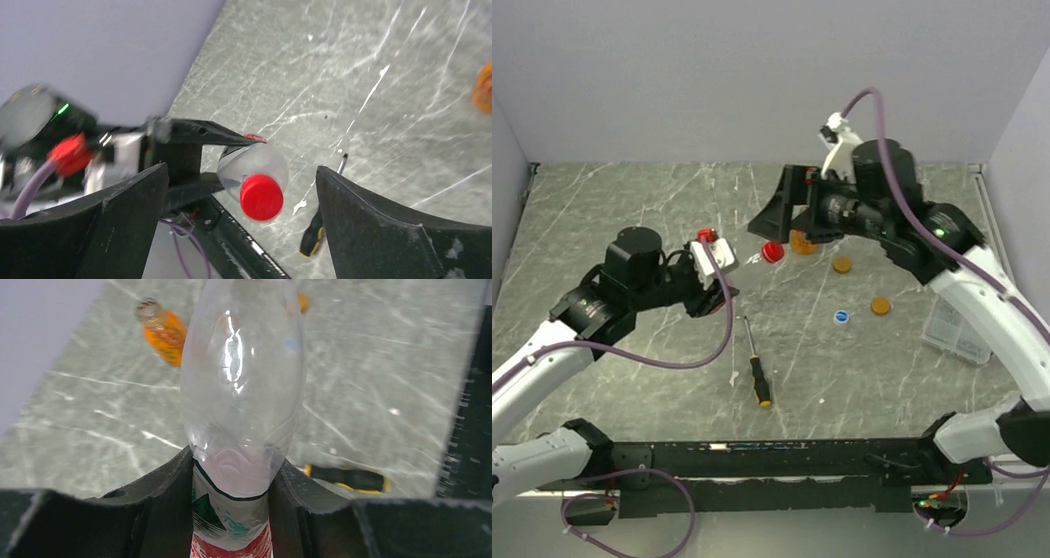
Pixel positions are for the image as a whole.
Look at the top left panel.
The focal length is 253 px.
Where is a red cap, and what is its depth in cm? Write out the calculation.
Pixel: (261, 197)
Edges: (262, 173), (262, 221)
Size in the image = 221 - 173 = 48 px
True size ≈ 3.3 cm
Depth = focal length × true size / size in the image = 253 × 3.3 / 48 = 17.4 cm
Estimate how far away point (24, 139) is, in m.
0.194
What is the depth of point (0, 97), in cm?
51.4
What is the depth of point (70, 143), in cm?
16.8
